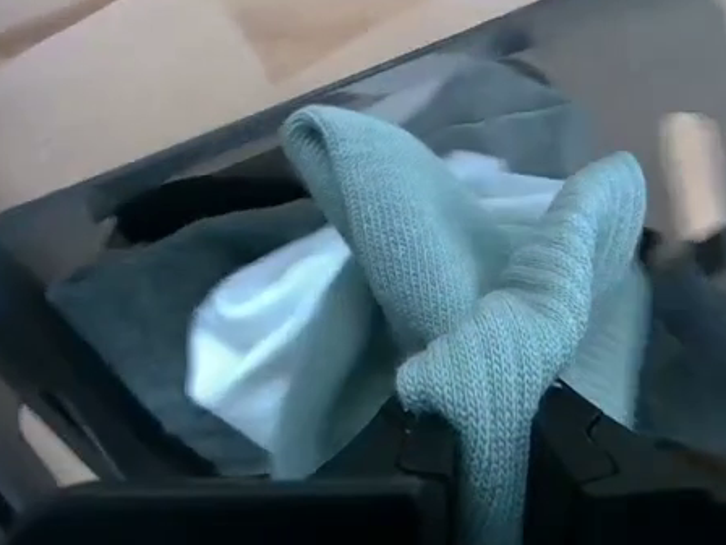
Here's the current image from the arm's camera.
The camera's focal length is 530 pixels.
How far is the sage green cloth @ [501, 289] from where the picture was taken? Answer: 9.6 cm
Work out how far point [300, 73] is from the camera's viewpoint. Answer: 19.3 cm
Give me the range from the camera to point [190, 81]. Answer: 18.9 cm
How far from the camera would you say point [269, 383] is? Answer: 14.1 cm
